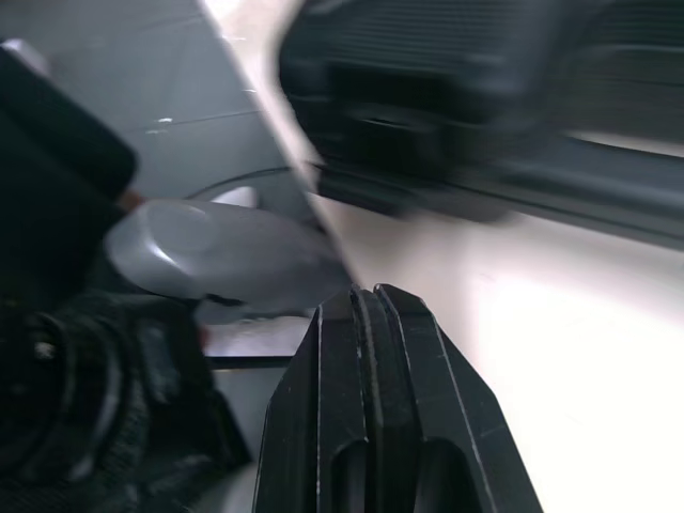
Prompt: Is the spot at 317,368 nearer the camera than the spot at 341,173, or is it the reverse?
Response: That would be the spot at 317,368.

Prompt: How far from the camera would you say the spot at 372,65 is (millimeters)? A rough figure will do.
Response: About 103 millimeters from the camera.

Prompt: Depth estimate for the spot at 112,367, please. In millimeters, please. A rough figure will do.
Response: 170 millimeters, roughly.

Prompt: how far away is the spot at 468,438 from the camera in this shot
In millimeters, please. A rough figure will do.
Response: It's 58 millimeters away.

